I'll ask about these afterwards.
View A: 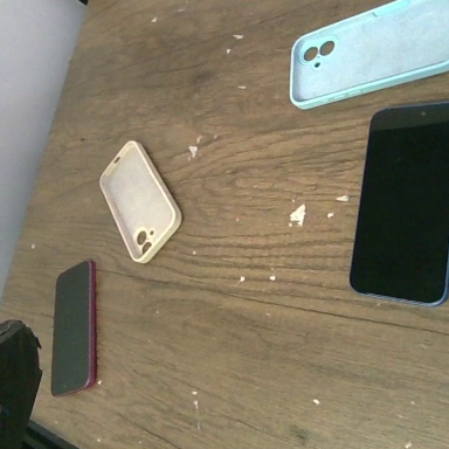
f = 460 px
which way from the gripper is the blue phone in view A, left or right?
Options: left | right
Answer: right
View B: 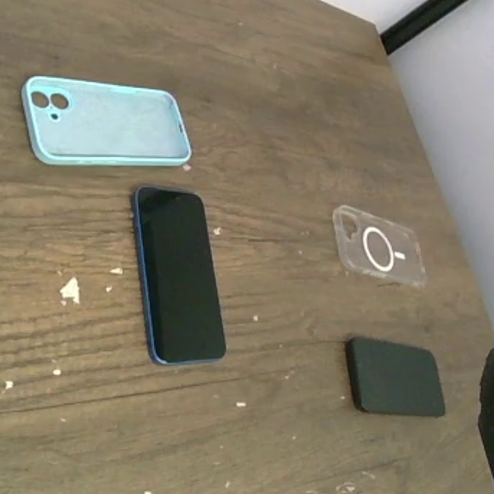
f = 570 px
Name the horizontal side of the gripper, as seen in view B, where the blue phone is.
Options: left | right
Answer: left
